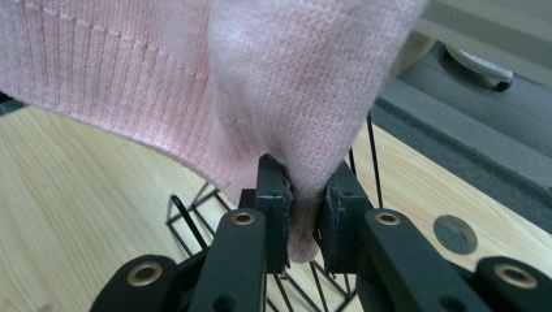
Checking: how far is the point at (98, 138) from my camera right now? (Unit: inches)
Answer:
It's roughly 15.5 inches from the lens.
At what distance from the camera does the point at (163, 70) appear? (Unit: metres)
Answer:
The depth is 0.132 metres.
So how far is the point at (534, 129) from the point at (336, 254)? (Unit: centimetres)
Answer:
~170.6 centimetres
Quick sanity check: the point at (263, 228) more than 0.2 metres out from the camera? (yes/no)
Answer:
no
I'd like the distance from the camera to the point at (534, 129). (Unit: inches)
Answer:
Roughly 51.2 inches from the viewpoint.
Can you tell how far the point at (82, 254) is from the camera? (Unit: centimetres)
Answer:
29.5 centimetres, roughly.
